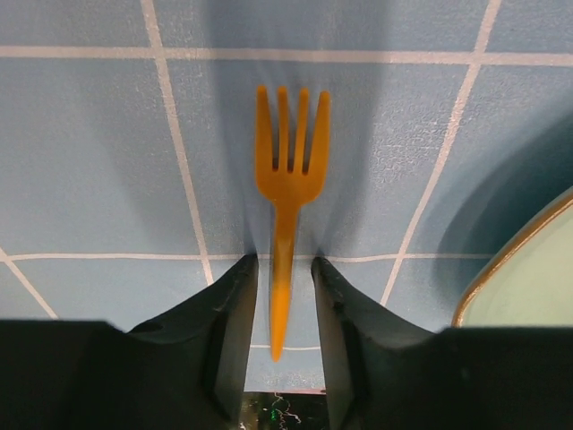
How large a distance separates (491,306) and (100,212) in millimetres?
160

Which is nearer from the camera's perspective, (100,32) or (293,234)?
(100,32)

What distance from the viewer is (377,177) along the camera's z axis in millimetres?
117

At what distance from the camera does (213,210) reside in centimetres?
12.8

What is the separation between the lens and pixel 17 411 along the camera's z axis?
0.029m

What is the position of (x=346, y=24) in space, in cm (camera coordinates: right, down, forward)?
(1.4, -4.7, 8.5)

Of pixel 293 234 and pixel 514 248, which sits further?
pixel 293 234

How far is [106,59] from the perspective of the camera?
9.0 centimetres

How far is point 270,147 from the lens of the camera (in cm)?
10.7

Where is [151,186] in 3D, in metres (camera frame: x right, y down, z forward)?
(-0.047, -0.011, 0.120)

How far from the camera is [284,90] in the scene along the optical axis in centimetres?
9.6

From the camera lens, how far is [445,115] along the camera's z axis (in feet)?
0.333

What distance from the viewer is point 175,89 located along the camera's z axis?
0.096 metres

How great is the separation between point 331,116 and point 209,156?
4.0cm

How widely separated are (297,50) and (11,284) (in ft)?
0.534

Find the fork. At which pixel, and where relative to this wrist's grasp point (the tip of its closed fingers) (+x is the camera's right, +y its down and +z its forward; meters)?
[286, 179], offset (0.002, -0.032, -0.035)

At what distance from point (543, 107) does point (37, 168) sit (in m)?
0.158

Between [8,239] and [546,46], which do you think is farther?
[8,239]
